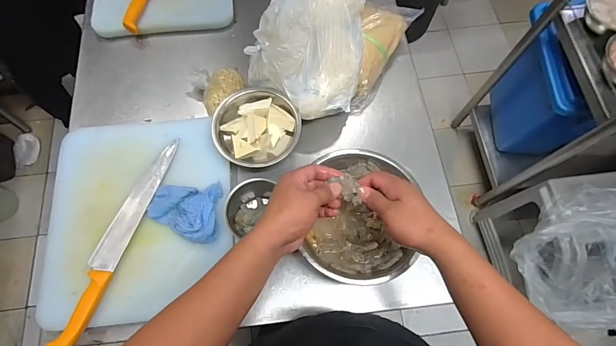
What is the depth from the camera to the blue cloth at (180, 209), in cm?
66.2
